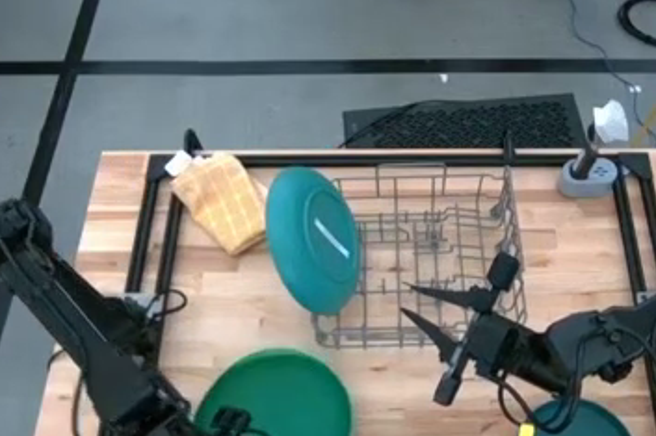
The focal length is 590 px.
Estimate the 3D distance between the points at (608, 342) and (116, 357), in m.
0.537
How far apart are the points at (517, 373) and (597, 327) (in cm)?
11.3
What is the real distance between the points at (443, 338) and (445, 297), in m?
0.046
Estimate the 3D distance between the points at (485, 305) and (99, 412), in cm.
45.0
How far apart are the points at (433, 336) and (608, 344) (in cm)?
18.8
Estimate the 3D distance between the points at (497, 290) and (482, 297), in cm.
2.5
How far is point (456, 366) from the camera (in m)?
0.676
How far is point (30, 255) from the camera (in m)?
0.660
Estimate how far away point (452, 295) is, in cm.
67.5
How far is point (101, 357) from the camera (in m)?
0.675
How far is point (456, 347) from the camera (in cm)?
66.8
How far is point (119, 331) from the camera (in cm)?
89.4
